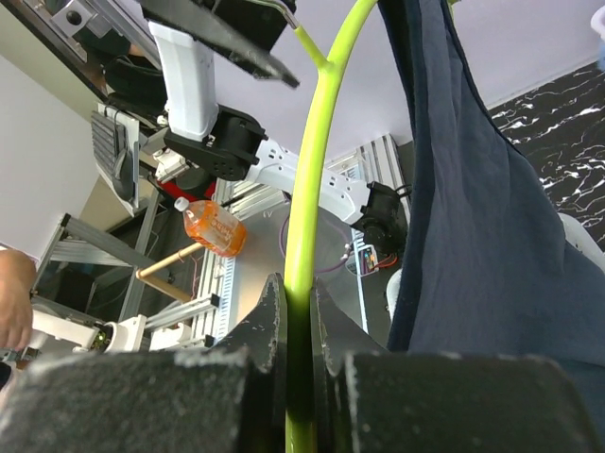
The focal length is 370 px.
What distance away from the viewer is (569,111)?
25.90 inches

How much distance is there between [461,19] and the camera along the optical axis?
685mm

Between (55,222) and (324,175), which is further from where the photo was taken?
(55,222)

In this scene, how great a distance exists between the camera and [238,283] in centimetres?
91.2

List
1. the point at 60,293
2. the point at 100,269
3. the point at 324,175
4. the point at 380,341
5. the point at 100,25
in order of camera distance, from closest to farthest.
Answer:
the point at 380,341 < the point at 324,175 < the point at 100,25 < the point at 60,293 < the point at 100,269

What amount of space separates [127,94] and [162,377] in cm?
90.3

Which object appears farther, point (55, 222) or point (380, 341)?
point (55, 222)

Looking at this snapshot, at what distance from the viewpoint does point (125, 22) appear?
668mm

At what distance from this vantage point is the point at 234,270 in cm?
94.6

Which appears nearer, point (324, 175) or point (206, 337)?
point (324, 175)

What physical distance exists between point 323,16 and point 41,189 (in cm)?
190.7

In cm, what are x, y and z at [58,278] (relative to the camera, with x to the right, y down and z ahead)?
(-153.5, 30.0, 226.6)

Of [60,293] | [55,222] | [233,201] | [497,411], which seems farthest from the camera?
[60,293]

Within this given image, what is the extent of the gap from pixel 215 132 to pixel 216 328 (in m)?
0.505

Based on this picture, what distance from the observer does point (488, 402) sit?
31mm

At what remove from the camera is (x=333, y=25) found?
69.1cm

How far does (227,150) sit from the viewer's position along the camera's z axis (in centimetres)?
53.0

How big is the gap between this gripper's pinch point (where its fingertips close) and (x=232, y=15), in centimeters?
21.5

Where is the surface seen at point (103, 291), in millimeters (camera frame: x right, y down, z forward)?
(-1314, 394, 2381)

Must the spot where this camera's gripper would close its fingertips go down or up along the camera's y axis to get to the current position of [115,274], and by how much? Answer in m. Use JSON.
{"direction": "down", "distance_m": 0.268}

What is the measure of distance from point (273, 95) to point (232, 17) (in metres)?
0.567

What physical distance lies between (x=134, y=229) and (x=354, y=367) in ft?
9.728

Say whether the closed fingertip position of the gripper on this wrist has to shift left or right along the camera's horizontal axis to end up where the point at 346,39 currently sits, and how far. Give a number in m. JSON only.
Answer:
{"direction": "right", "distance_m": 0.019}

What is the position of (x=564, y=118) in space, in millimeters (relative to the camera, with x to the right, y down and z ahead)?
(464, -202, 657)

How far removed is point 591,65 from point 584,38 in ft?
0.203

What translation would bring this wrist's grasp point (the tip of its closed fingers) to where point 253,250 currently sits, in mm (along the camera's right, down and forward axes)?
(-132, 32, 797)

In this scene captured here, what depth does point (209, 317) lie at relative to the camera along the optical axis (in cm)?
90.6
